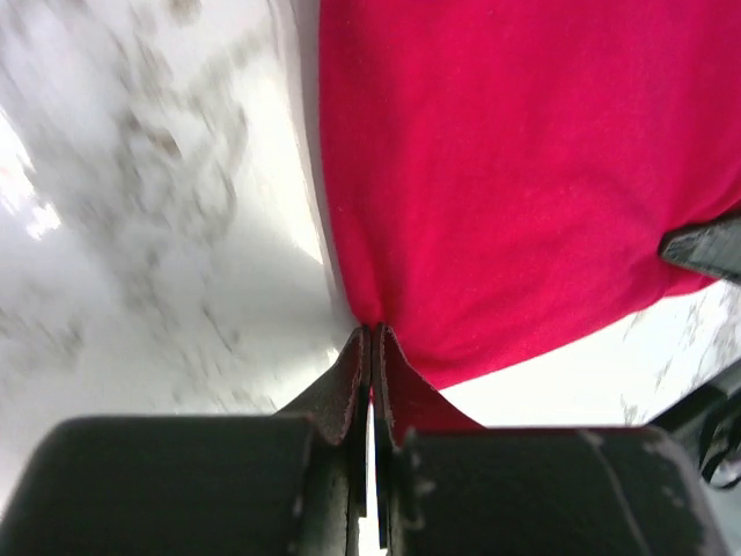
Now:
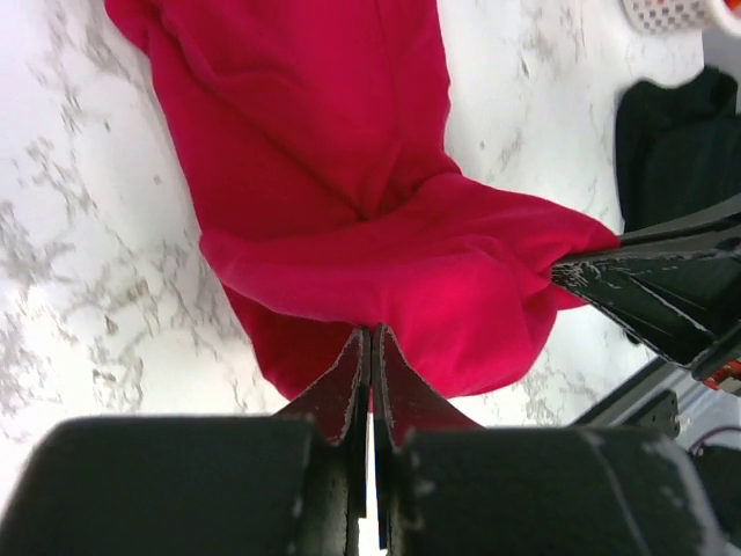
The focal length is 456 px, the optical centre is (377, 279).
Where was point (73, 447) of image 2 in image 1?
on the gripper
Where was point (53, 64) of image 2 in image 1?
out of view
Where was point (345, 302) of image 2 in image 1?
moved
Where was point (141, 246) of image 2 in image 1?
out of view
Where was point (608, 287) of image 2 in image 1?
moved
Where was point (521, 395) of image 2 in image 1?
[723, 313]
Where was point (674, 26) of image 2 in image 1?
out of view
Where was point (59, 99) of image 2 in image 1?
out of view
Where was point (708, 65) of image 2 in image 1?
out of view
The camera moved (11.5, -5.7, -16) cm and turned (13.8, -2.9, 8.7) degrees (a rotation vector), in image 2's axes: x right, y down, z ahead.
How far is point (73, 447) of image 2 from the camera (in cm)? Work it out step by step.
In image 1: it moves with the camera, so can't triangulate
Estimated depth ≈ 3.2 cm
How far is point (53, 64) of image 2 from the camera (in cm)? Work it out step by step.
In image 1: out of view, so can't triangulate
Estimated depth ≈ 23.7 cm
